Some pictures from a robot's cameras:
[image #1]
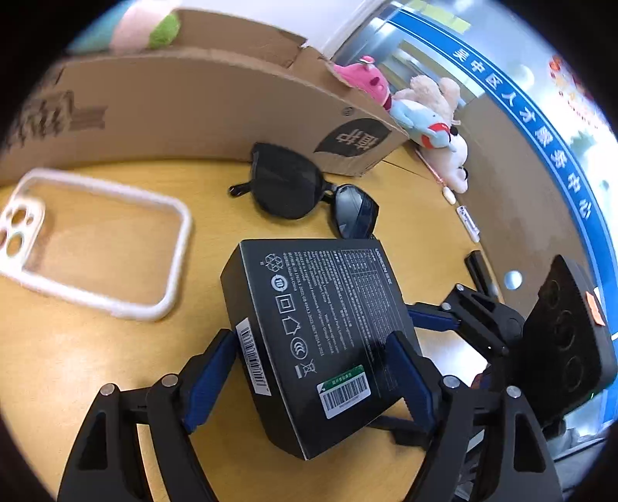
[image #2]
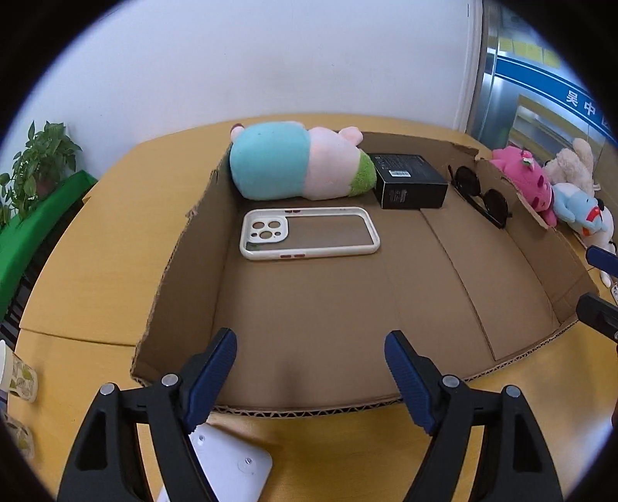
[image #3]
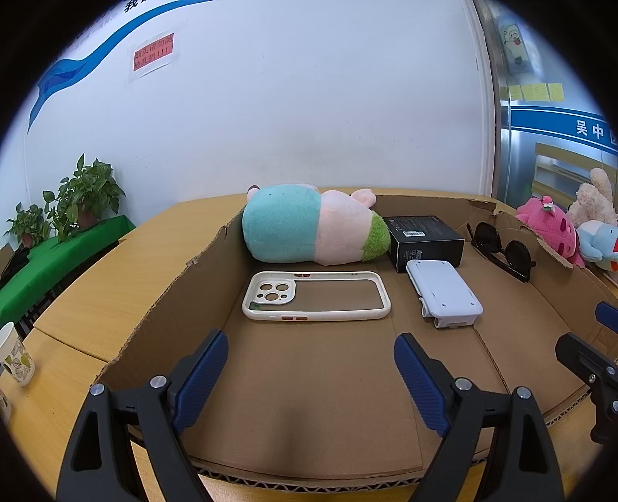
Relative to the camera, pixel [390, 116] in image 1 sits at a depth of 23 cm.
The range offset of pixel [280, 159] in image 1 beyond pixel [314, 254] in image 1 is 4 cm.
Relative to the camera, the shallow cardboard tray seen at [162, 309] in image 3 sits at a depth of 14 cm.
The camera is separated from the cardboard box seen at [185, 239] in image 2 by 15 cm.
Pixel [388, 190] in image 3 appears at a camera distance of 77 cm.
